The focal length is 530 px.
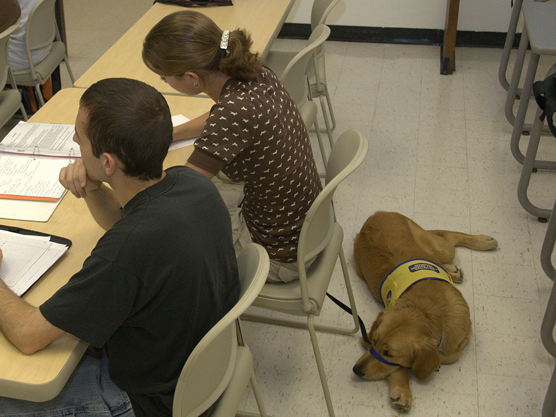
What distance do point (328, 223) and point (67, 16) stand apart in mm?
4362

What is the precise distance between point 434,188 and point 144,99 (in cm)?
202

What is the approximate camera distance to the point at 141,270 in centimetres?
101

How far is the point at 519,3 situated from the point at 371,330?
2529 mm

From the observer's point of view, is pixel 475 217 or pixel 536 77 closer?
pixel 475 217

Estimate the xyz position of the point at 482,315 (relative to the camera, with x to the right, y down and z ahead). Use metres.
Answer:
(0.82, 0.43, 2.11)

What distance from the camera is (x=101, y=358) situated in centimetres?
131

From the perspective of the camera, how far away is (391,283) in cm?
195

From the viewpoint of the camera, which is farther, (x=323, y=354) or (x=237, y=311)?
(x=323, y=354)

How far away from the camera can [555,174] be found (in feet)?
9.25

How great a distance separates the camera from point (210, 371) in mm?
1125

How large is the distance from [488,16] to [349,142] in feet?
10.3

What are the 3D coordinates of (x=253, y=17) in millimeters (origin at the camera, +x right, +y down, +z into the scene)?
(-122, -970, 2664)

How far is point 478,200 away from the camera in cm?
268

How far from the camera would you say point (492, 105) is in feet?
11.3

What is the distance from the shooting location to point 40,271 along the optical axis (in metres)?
1.23

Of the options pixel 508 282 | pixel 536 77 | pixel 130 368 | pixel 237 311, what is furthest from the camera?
pixel 536 77

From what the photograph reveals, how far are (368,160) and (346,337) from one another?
125cm

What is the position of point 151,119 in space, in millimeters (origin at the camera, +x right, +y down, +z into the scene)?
(-260, -183, 1083)

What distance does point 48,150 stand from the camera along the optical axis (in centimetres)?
164

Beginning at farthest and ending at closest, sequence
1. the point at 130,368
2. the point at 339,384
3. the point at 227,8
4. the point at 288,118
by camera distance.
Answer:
the point at 227,8 > the point at 339,384 > the point at 288,118 > the point at 130,368

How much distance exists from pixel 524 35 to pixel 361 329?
1954 millimetres
